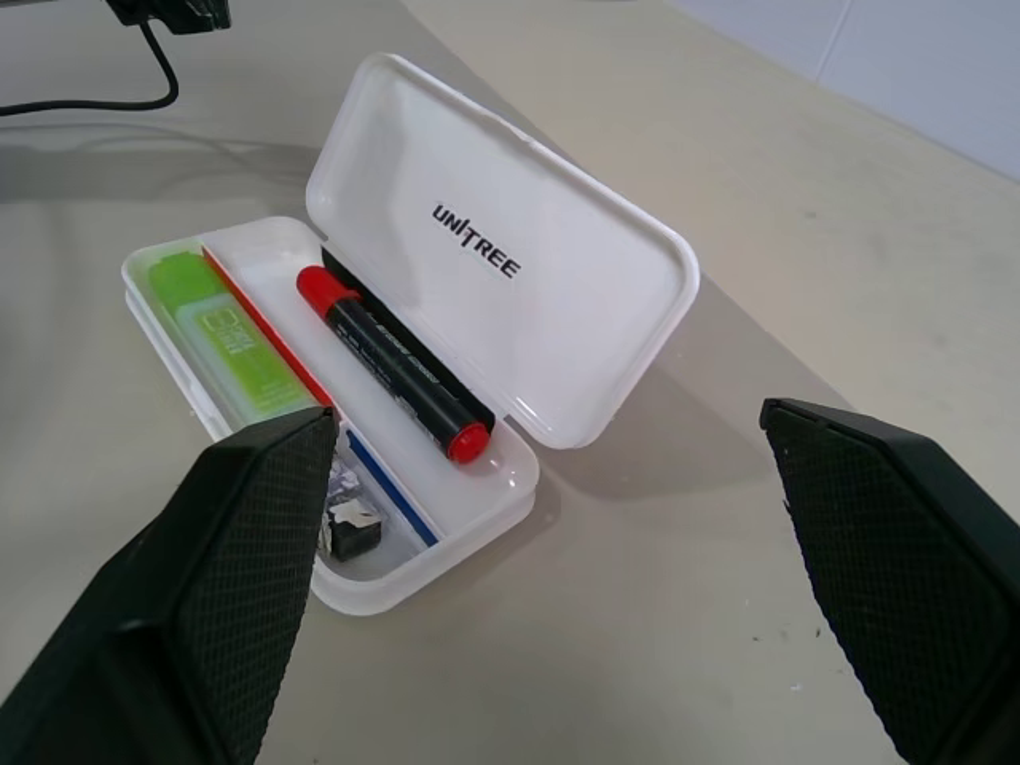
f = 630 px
The estimated depth of the red marker at pixel column 455, row 429 from the camera is 236mm.
The width of the red marker at pixel column 455, row 429 is 17mm.
